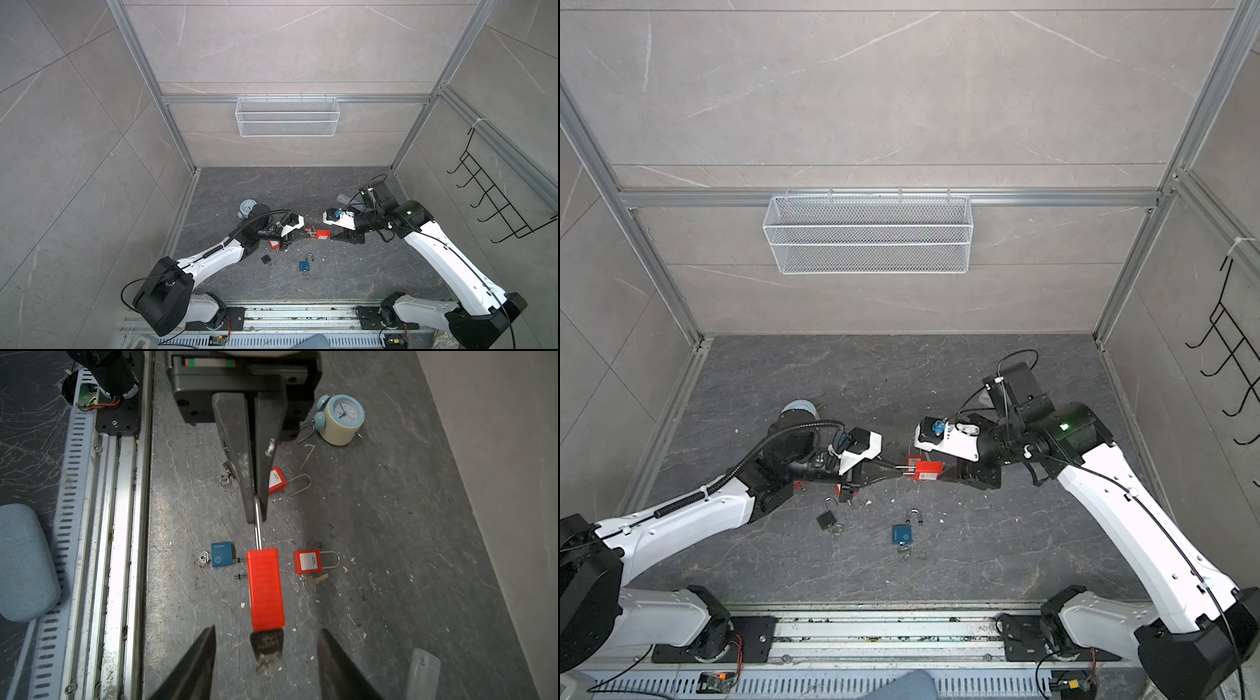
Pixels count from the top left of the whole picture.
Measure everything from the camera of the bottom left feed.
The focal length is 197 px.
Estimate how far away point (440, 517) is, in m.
0.442
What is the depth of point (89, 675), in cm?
27.7
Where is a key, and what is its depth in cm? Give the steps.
Pixel: (267, 649)
Edges: (252, 649), (283, 646)
Size in pixels = √((283 - 252)² + (649 - 646)²) = 31 px
Physical size ≈ 2.0 cm
Distance from the camera = focal length × physical size / size in pixels = 197 × 2.0 / 31 = 12.7 cm
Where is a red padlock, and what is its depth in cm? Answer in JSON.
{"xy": [265, 590], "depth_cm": 12.5}
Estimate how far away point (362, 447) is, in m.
0.456
